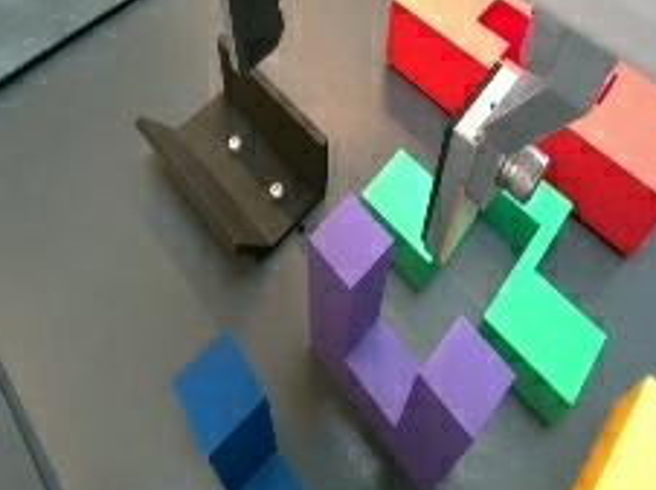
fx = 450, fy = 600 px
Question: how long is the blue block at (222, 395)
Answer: 62 millimetres.

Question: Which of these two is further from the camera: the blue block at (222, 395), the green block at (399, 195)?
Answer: The green block.

